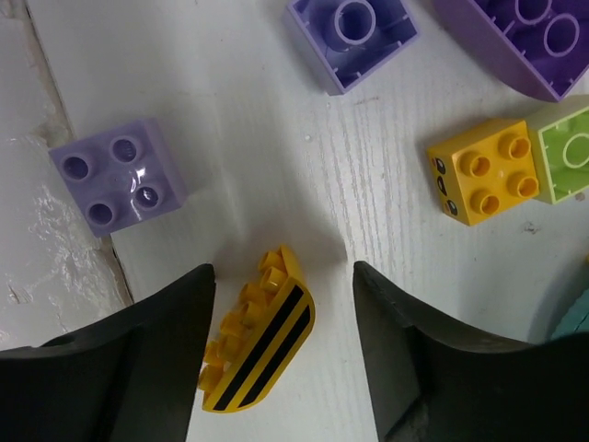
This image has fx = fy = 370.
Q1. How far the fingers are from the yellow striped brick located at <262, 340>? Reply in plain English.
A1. Distance from the fingertips to the yellow striped brick located at <262, 340>: 3cm.

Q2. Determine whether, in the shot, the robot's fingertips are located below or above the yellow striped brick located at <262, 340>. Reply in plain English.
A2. The robot's fingertips appear above the yellow striped brick located at <262, 340> in the shot.

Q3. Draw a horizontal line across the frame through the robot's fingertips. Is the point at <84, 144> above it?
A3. Yes.

